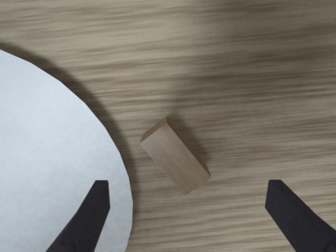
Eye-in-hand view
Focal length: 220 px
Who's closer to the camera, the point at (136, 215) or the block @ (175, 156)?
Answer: the block @ (175, 156)
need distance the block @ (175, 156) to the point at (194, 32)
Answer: 3.7 in
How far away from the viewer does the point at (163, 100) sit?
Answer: 7.0 in
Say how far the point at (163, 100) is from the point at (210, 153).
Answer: 2.4 in
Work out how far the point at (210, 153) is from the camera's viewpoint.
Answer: 7.4 in
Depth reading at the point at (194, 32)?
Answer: 6.4 in
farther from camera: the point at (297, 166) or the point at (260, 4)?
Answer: the point at (297, 166)
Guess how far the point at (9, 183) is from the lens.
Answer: 7.6 in
